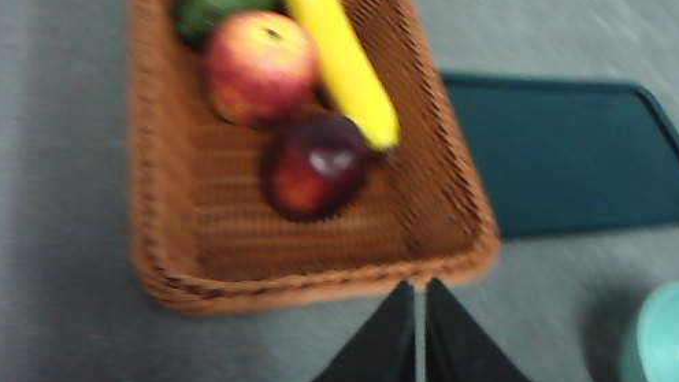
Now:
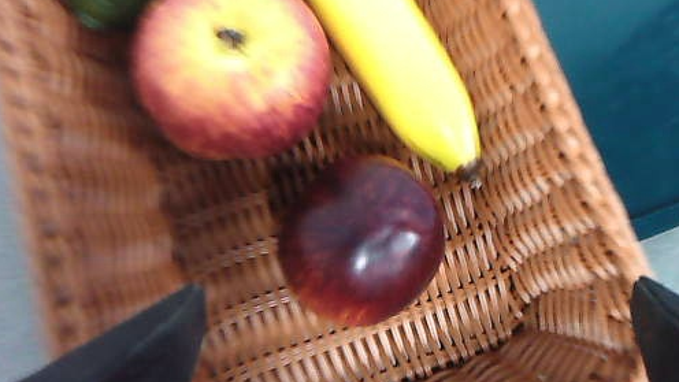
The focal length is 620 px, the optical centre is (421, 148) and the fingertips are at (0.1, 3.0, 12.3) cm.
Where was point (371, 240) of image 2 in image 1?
[325, 149]
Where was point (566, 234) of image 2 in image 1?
[443, 192]
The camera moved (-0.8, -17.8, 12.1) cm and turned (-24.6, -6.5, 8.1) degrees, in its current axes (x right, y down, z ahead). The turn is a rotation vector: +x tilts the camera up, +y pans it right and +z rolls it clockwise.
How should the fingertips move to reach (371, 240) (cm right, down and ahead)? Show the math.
Match in image 1: (325, 149)
Lens distortion: small
Without the rotation = (325, 149) rotated by (24.6, 6.5, -8.1) degrees = (372, -122)
Disparity in y = -122 - 240 = -362 px
Pixels from centre = -122 - 148 = -270 px
Depth = (focal length · move down - pixels from centre · move ahead) / disparity = (620 · (-17.8) - (-270) · 12.1) / (-362) = (-11036 - (-3267)) / (-362) = -7769 / (-362) = 21.5 cm
Right of the camera = (x - centre x) · depth / focal length = (371 - 421) · 21.5 / 620 = -1.7 cm
Down from the camera = (y - centre y) · depth / focal length = (240 - 148) · 21.5 / 620 = 3.2 cm
From the fingertips = (right, down, depth) - fingertips = (-1.7, 3.2, 21.5) - (0.1, 3.0, 12.3) = (-1.8, 0.2, 9.2) cm
Between the fingers? no
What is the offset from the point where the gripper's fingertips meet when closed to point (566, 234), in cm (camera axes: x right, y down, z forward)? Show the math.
Match in image 1: (443, 192)
Lens distortion: small
Without the rotation = (443, 192) rotated by (24.6, 6.5, -8.1) degrees = (505, -94)
Disparity in y = -94 - 234 = -328 px
Pixels from centre = -94 - 148 = -242 px
Depth = (focal length · move down - pixels from centre · move ahead) / disparity = (620 · (-17.8) - (-242) · 12.1) / (-328) = (-11036 - (-2928.2)) / (-328) = -8107.8 / (-328) = 24.7 cm
Right of the camera = (x - centre x) · depth / focal length = (566 - 421) · 24.7 / 620 = 5.8 cm
Down from the camera = (y - centre y) · depth / focal length = (234 - 148) · 24.7 / 620 = 3.4 cm
From the fingertips = (right, down, depth) - fingertips = (5.8, 3.4, 24.7) - (0.1, 3.0, 12.3) = (5.7, 0.4, 12.4) cm
Between the fingers? no
